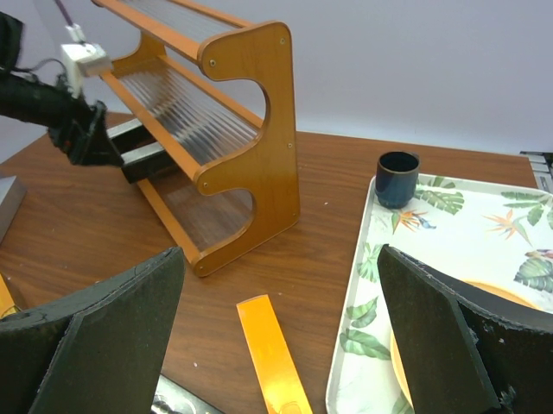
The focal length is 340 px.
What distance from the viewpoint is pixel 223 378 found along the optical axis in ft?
1.297

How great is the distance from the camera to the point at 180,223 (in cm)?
58.1

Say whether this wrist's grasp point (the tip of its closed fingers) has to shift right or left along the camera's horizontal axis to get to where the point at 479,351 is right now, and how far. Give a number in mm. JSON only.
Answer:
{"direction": "right", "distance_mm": 43}

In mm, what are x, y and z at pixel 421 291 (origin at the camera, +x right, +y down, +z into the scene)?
(42, 24, 102)

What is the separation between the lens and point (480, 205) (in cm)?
55.8

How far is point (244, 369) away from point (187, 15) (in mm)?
472

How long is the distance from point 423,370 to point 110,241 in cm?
57.3

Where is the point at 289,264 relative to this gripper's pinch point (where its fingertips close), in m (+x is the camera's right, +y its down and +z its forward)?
(0.010, 0.060, 0.358)

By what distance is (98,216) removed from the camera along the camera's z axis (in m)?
0.613

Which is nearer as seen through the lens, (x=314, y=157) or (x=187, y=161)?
(x=187, y=161)

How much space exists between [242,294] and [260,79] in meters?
0.282

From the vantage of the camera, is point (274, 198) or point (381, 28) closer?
point (274, 198)

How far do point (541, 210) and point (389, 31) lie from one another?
402 millimetres

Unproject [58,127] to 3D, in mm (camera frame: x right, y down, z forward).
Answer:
(-316, -120, 471)

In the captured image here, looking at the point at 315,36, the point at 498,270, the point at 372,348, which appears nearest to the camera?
the point at 372,348

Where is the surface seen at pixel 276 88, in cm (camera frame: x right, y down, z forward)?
(-0.8, -14.3, 39.0)

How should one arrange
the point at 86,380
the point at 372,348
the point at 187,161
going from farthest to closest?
the point at 187,161 → the point at 372,348 → the point at 86,380

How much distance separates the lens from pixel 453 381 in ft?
0.274

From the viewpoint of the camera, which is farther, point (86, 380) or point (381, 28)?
point (381, 28)

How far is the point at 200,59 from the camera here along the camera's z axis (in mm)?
323

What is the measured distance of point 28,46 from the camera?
0.820 metres

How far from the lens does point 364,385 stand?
1.226 ft

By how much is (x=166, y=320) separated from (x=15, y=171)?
32.78 inches

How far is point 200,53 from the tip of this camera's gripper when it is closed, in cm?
25.3

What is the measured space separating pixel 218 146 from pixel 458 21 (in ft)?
1.521

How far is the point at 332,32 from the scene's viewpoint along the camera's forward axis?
2.115 ft

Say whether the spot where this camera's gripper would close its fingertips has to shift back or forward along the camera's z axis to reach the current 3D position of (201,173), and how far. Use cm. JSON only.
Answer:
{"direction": "forward", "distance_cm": 24.9}
